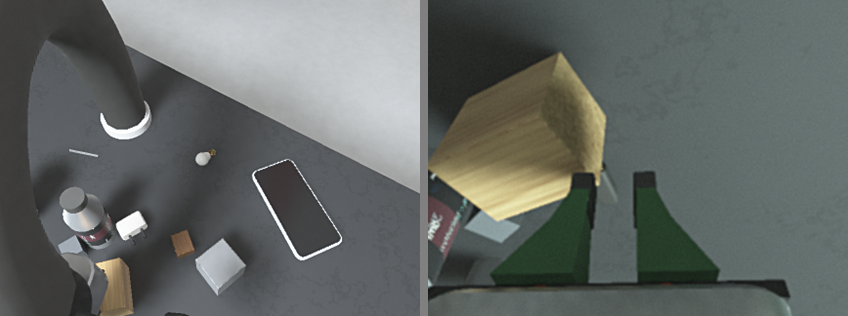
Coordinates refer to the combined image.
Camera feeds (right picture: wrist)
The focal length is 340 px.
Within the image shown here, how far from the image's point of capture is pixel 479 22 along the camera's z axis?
0.156 metres

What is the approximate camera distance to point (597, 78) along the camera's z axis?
0.582 ft

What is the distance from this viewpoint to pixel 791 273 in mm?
327

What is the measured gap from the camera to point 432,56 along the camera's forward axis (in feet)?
0.551

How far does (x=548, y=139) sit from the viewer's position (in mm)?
137

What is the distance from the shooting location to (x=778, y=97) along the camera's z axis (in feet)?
0.613

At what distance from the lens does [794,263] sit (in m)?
0.314
